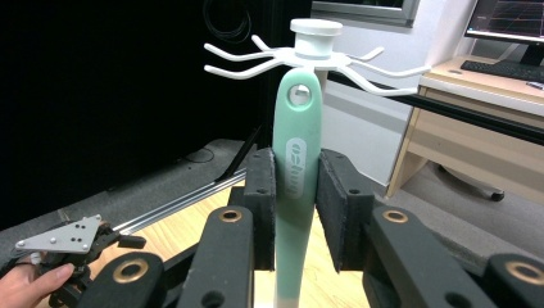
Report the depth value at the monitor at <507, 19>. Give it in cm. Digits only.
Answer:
128.1
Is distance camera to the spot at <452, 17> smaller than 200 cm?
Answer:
Yes.
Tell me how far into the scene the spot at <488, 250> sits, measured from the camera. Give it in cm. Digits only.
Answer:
134.7
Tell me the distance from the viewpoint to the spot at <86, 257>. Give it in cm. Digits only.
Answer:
39.2
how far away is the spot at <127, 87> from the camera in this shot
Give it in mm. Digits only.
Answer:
1271
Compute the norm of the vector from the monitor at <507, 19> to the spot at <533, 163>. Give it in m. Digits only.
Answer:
0.678
